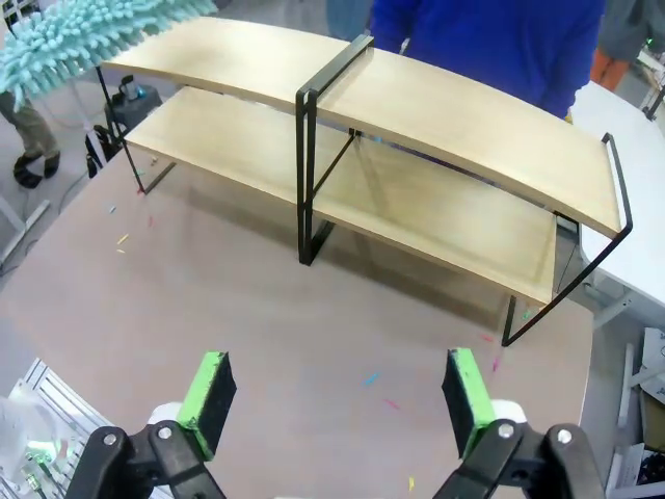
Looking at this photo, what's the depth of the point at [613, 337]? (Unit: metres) 1.561 m or so.
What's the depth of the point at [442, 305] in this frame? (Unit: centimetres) The camera is 67.2 cm from the point at [442, 305].
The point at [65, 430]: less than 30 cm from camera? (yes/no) No
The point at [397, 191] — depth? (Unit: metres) It's roughly 0.595 m from the lens.
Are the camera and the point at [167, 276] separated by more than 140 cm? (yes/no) No
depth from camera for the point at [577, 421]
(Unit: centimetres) About 55.0 cm from the camera.
